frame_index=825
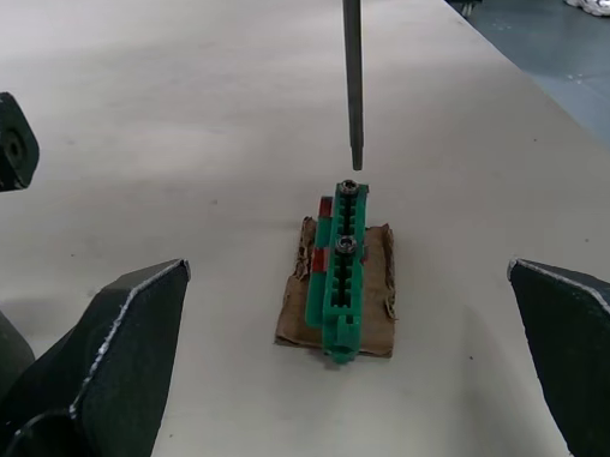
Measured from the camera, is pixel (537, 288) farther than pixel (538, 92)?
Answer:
No.
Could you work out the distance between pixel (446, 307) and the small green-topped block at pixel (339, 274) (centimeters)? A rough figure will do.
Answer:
3 cm.
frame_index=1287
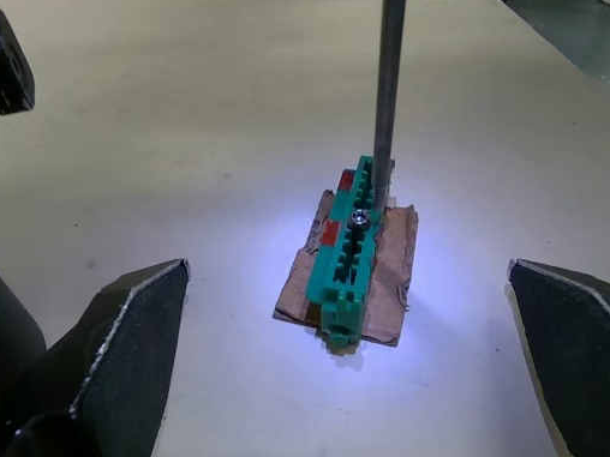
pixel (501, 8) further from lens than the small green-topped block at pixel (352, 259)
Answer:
Yes.
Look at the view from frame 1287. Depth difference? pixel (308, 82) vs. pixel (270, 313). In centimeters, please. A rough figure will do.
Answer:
7 cm.
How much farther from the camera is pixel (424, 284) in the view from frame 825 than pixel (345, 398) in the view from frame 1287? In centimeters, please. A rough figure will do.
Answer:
3 cm.
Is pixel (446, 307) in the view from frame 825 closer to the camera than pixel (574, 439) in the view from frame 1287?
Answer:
No.
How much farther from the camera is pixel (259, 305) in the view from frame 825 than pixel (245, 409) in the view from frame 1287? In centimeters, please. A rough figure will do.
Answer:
3 cm.
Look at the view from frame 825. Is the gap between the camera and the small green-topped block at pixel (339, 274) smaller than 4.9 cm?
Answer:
No.
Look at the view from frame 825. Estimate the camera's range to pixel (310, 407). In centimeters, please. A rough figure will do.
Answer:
10 cm.
